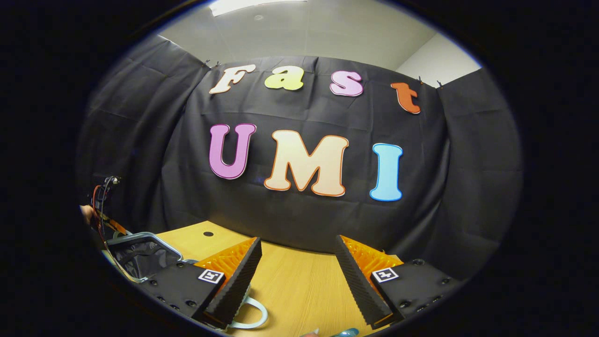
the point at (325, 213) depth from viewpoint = 0.670 metres.
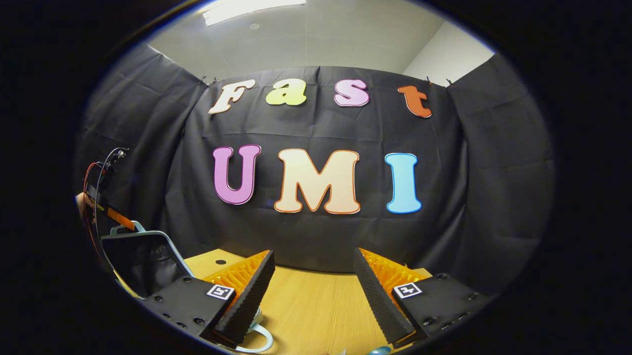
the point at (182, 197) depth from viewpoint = 0.717 metres.
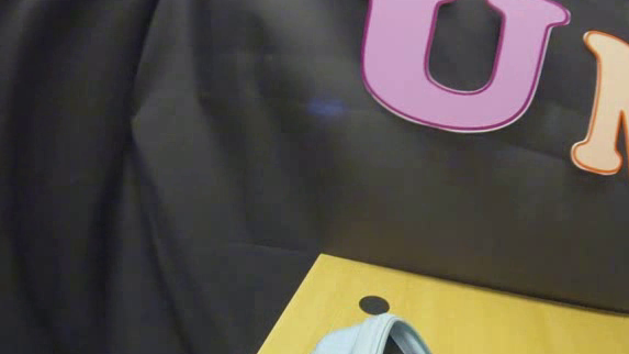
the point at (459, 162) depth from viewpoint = 0.541 metres.
